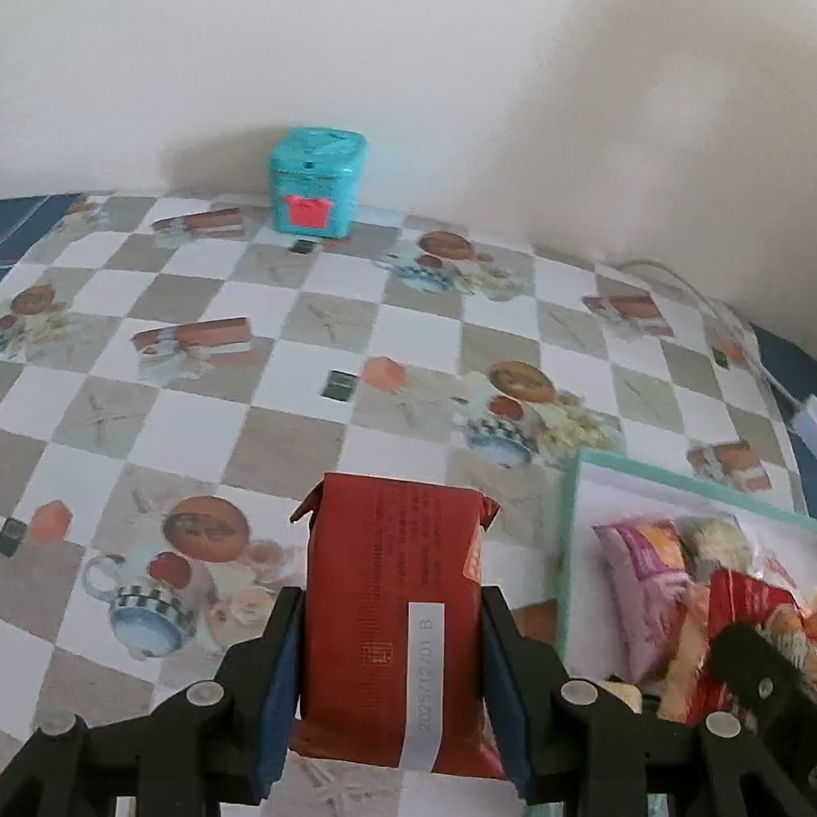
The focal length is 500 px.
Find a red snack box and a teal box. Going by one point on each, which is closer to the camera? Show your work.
Red snack box: at (394, 561), depth ≈ 11.2 cm
Teal box: at (313, 163), depth ≈ 35.4 cm
Compare the depths: 11.2 < 35.4
Closer: red snack box
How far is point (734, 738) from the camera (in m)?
0.06
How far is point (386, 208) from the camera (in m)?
0.47
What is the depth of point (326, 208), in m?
0.40
